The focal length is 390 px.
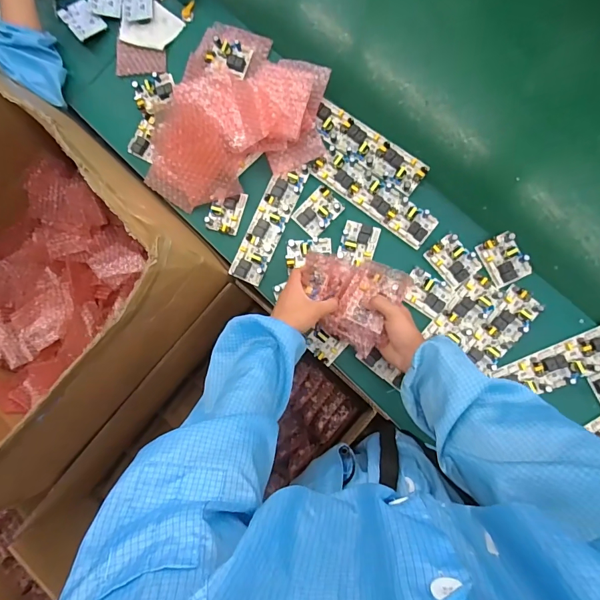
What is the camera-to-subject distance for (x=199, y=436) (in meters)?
0.399

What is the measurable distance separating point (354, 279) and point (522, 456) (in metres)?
0.316

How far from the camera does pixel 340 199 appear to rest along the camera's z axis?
0.715m

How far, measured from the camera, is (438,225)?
2.287ft

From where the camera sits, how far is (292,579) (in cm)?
29.7

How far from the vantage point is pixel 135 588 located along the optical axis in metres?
0.259

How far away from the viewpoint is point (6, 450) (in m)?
0.530

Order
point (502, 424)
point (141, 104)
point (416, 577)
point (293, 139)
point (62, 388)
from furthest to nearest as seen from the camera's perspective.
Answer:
point (141, 104), point (293, 139), point (62, 388), point (502, 424), point (416, 577)

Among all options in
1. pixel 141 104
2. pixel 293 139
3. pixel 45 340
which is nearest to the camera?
pixel 293 139

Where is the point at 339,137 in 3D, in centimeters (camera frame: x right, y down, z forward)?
(7.2, -29.8, 72.2)

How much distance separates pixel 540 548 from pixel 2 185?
1078mm

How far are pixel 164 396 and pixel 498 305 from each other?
2.346ft

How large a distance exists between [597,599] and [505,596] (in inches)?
2.96

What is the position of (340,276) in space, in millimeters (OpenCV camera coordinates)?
(61, -35, 596)

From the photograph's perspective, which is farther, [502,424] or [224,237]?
[224,237]

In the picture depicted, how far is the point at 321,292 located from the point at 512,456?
1.062 ft

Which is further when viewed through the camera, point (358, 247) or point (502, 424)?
point (358, 247)

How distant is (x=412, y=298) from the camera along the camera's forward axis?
0.686 m

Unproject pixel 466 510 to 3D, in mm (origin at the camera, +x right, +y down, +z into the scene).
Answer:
(170, 215, 401)

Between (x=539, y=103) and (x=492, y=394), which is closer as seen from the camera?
(x=492, y=394)

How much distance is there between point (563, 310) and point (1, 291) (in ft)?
3.938

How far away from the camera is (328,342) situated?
698 millimetres

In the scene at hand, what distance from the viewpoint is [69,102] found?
813 millimetres
